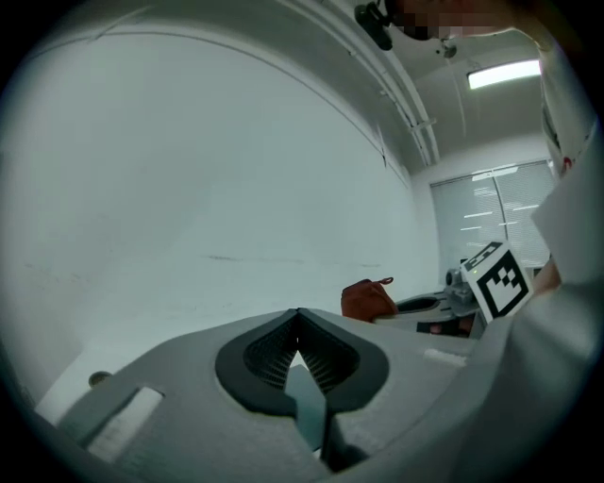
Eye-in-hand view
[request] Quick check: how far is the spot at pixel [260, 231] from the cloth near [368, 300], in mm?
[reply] 360 mm
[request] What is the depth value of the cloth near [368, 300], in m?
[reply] 0.176 m
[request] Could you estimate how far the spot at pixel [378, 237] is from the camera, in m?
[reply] 0.917 m
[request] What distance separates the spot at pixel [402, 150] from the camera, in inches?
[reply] 84.0 in
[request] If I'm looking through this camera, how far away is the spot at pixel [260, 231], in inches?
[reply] 17.2 in
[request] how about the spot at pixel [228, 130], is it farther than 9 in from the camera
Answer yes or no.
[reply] yes
